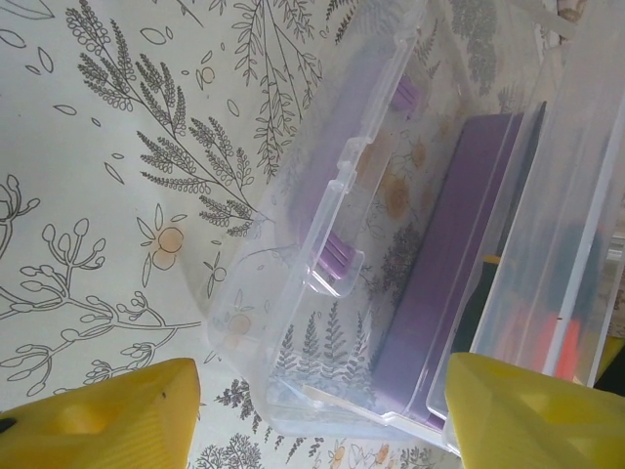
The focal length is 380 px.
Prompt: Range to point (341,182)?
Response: Maybe 14.3 cm.

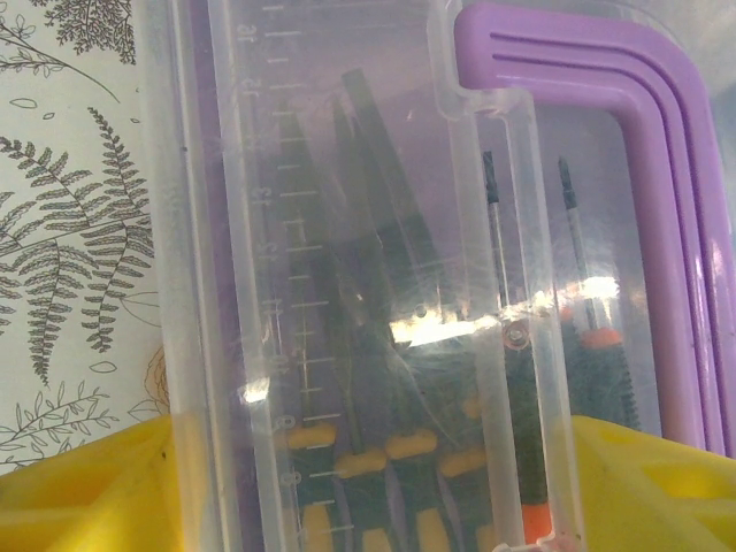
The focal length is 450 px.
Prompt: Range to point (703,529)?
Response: Maybe 5.4 cm.

